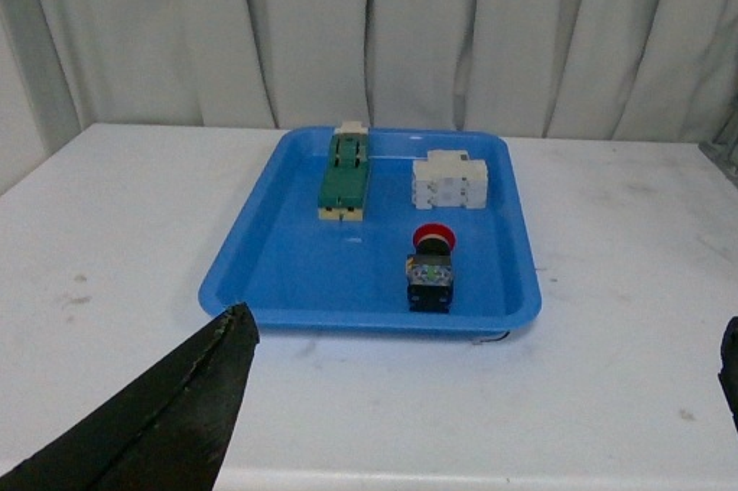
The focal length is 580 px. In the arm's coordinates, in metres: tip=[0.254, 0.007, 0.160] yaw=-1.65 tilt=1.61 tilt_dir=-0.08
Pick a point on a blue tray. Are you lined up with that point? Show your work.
Blue tray: at (306, 272)
Going straight down, the gripper lands: below the picture
Gap right in the picture ≈ -0.107 m
Gap up in the picture ≈ 0.338 m
Picture right, in the arm's axes = (cos(yaw), sin(yaw)) = (cos(-1.65), sin(-1.65)) = (-0.079, -0.997)
Picture up, in the arm's axes = (-sin(yaw), cos(yaw)) = (0.997, -0.079)
Move = gap right × picture right + gap up × picture up = -0.107 × (-0.079, -0.997) + 0.338 × (0.997, -0.079) = (0.345, 0.080) m
Target = tip + move = (0.254, 0.007) + (0.345, 0.080) = (0.599, 0.087) m
Distance to move = √(0.345² + 0.080²) = 0.354 m
Lined up (within 0.02 m)? 0.354 ≥ 0.02, so no
